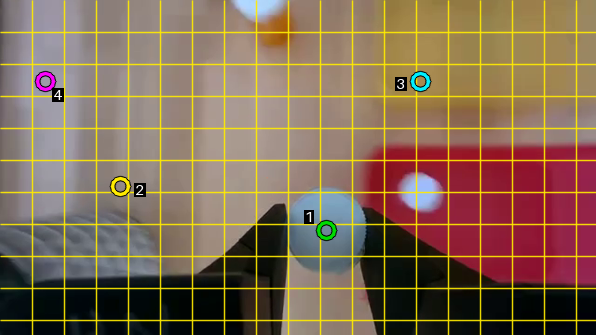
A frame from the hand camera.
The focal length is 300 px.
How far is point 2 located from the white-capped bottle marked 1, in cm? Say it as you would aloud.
Twenty-nine centimetres
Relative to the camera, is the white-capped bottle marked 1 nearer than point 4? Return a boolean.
True
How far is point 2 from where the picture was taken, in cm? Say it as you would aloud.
Thirty-two centimetres
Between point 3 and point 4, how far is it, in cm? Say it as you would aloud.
Forty centimetres
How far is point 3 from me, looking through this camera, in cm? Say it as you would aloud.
Twenty-eight centimetres
